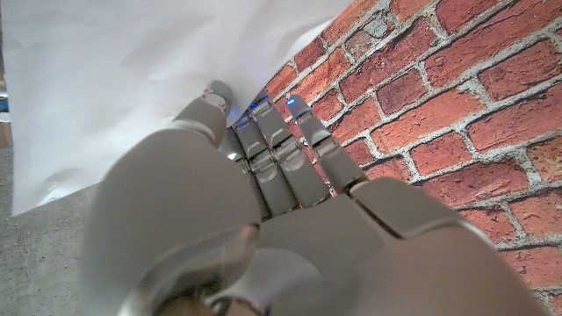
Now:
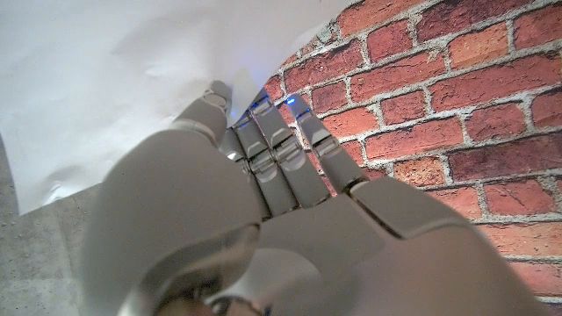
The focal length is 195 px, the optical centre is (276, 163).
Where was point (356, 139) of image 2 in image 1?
[451, 130]
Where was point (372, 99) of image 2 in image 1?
[464, 76]
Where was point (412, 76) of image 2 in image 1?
[522, 27]
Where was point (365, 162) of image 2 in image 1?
[475, 156]
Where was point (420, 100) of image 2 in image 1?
[548, 52]
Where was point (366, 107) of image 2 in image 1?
[457, 88]
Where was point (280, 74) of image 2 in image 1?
[335, 86]
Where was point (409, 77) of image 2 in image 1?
[518, 30]
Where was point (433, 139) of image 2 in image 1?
out of view
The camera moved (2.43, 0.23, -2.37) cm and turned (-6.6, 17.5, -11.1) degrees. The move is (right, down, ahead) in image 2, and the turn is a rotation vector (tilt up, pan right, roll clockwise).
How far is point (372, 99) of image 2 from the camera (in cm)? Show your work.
In image 1: (464, 76)
Lens distortion: small, but non-square pixels can throw off triangulation
Depth ≈ 45.3 cm
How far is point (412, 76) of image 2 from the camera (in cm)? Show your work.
In image 1: (522, 27)
Lens distortion: small, but non-square pixels can throw off triangulation
Depth ≈ 42.2 cm
